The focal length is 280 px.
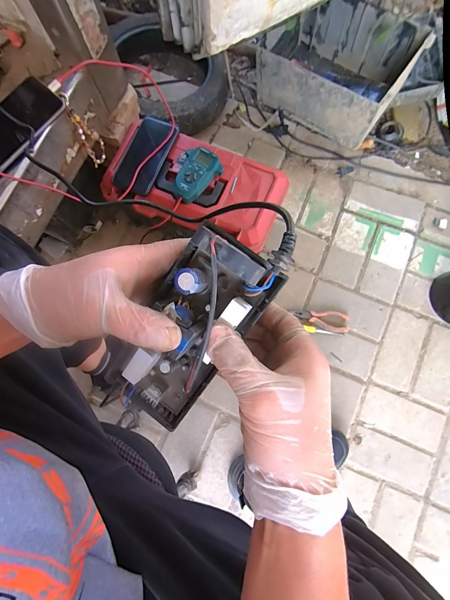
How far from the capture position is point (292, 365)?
18.6cm

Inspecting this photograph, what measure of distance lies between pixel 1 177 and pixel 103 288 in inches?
15.25

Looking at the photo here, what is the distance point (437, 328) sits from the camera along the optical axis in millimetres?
691

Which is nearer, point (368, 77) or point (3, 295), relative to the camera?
point (3, 295)

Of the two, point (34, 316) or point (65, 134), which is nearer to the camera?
point (34, 316)

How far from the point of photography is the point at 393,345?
0.68m

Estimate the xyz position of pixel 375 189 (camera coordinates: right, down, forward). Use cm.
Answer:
(40.0, -29.2, 76.2)

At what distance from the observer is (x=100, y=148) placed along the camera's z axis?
1.810 ft

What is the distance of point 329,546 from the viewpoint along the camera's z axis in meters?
0.16

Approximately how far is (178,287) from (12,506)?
200 millimetres

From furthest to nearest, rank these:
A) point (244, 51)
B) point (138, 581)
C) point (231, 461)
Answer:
point (244, 51)
point (231, 461)
point (138, 581)

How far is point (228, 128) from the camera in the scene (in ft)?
2.60

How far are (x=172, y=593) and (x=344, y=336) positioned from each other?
58.0 centimetres

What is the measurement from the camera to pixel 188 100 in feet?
2.32

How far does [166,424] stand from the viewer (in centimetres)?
22.7

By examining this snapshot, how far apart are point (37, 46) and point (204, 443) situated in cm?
79.7

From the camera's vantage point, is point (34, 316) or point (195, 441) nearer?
point (34, 316)

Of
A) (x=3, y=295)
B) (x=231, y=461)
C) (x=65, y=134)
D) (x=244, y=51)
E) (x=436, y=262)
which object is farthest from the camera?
(x=244, y=51)

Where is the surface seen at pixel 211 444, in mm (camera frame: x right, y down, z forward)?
(-31, 334, 635)

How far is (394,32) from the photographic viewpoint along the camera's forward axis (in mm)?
652

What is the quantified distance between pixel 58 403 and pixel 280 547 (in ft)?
0.93

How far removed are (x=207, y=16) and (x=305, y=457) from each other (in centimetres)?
52.4

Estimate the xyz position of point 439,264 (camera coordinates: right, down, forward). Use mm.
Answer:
(540, -89, 723)
